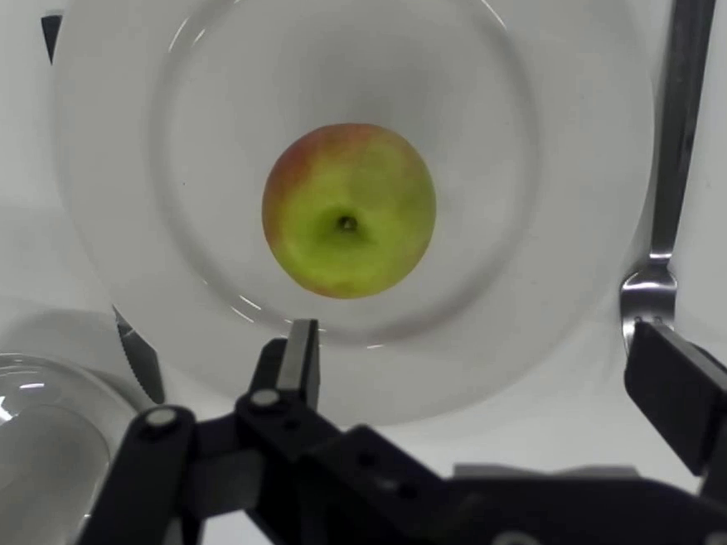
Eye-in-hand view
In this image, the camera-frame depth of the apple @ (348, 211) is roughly 8.0 inches.
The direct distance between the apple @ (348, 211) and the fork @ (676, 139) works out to 6.0 inches.
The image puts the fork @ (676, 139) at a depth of 9.7 inches.
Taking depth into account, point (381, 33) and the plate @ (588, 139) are 3.9 inches apart.
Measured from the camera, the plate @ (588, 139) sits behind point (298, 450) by 5.7 inches.
